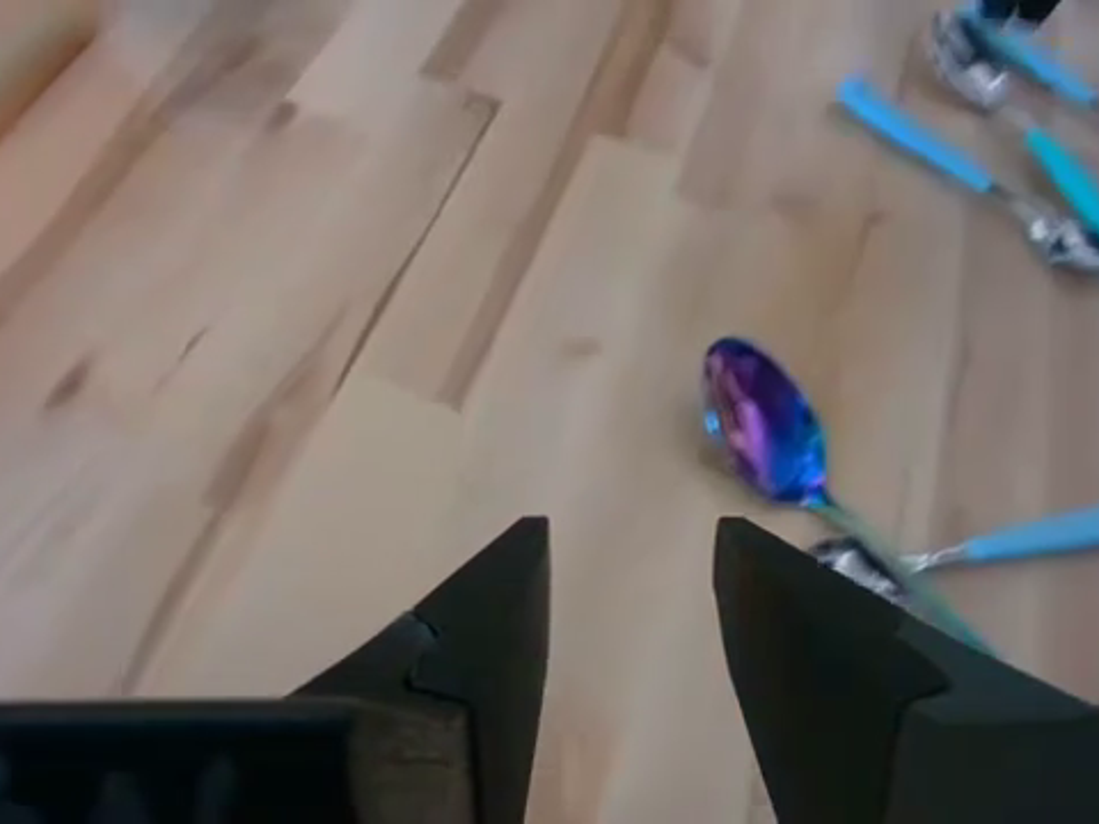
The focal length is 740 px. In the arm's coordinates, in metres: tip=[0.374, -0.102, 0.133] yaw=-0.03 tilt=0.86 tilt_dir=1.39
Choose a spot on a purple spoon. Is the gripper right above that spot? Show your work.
Purple spoon: at (763, 426)
Going straight down, the gripper lands at: (525, 691)
Error right in the picture ≈ 0.078 m
Error up in the picture ≈ 0.086 m
Picture right, in the arm's axes = (cos(yaw), sin(yaw)) = (cos(-0.03), sin(-0.03)) = (1.000, -0.030)
Picture up, in the arm's axes = (-sin(yaw), cos(yaw)) = (0.030, 1.000)
Move = error right × picture right + error up × picture up = 0.078 × (1.000, -0.030) + 0.086 × (0.030, 1.000) = (0.081, 0.084) m
Goal = tip + move = (0.374, -0.102) + (0.081, 0.084) = (0.455, -0.018) m
Length of the move = √(0.081² + 0.084²) = 0.117 m
Lined up (within 0.02 m)? 0.117 ≥ 0.02, so no
